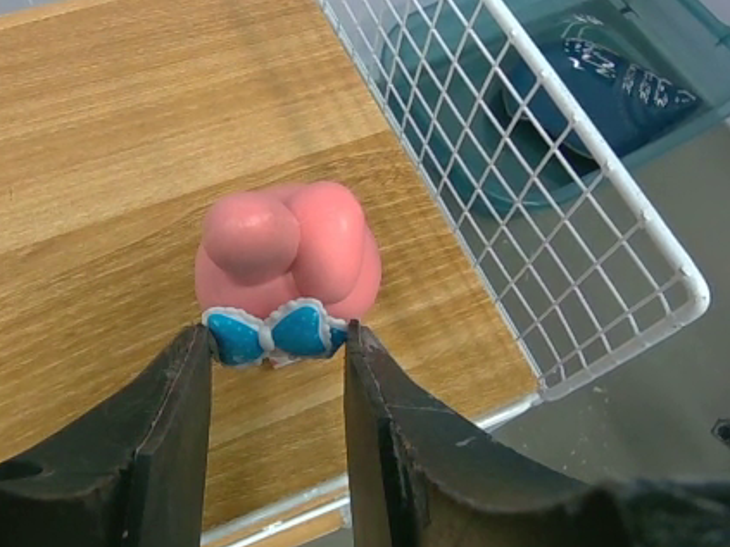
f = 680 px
Please estimate the fingertips' distance from the pink figurine. Roughly is fine. Reply in plain English.
Close to 18 millimeters.
